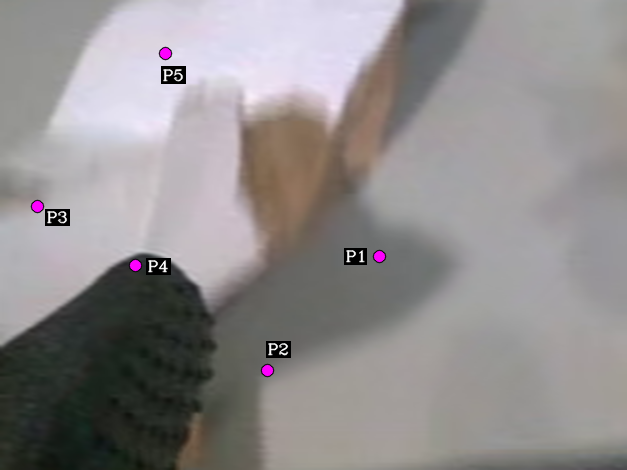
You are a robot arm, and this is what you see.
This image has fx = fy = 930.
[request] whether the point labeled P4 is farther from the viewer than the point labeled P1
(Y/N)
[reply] N.
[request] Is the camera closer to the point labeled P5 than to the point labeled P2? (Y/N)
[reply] N.
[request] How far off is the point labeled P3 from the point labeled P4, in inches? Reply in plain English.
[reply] I'd say 7.2 inches.
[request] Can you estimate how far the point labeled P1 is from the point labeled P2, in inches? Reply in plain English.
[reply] My estimate is 1.5 inches.
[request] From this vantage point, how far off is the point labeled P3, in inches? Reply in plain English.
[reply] Its depth is about 10.5 inches.
